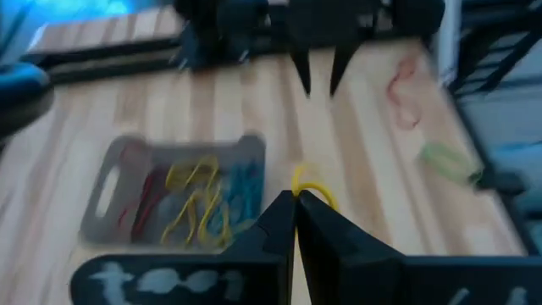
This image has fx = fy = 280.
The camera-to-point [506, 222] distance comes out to 32.8 cm.
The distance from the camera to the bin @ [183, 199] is 37.8 cm.
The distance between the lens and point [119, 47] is 53.0 cm.
